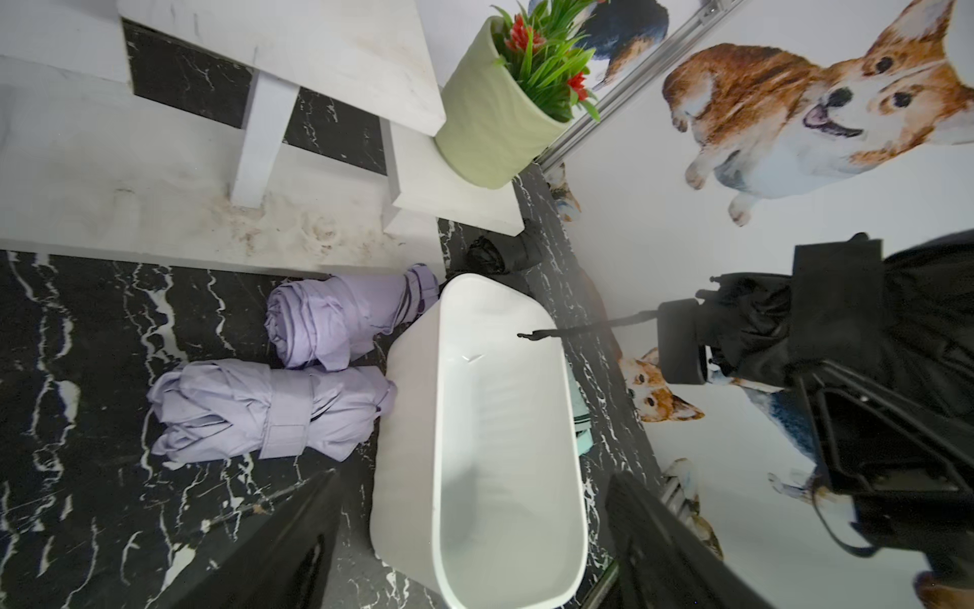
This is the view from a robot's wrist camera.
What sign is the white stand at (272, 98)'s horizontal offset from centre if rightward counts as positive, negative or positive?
negative
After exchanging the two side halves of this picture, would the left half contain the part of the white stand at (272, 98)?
no
